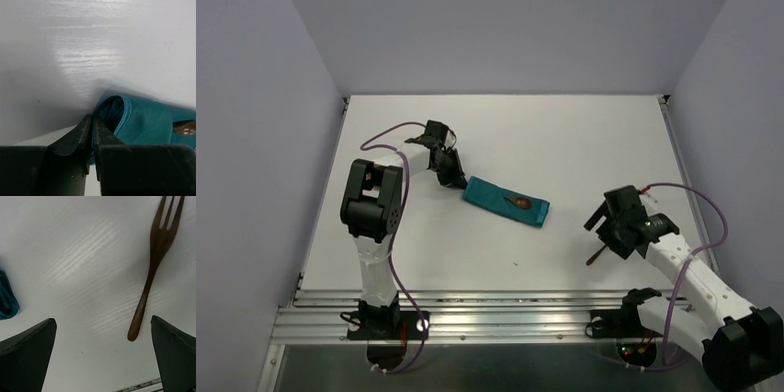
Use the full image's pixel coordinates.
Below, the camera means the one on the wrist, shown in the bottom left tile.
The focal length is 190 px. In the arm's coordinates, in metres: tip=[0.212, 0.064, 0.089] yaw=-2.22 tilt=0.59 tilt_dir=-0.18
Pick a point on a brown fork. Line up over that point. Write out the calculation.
Brown fork: at (153, 263)
Going straight down, the gripper lands at: (122, 294)
Offset right in the picture ≈ 0.031 m
Offset up in the picture ≈ 0.036 m
Picture right, in the arm's axes = (cos(yaw), sin(yaw)) = (cos(-2.22), sin(-2.22)) = (-0.605, -0.797)
Picture up, in the arm's axes = (-sin(yaw), cos(yaw)) = (0.797, -0.605)
Move = offset right × picture right + offset up × picture up = 0.031 × (-0.605, -0.797) + 0.036 × (0.797, -0.605) = (0.010, -0.046) m
Goal = tip + move = (0.212, 0.064) + (0.010, -0.046) = (0.222, 0.018) m
Distance to move = √(0.010² + (-0.046)²) = 0.047 m
Lined up before the move (within 0.02 m)? 0.047 ≥ 0.02, so no
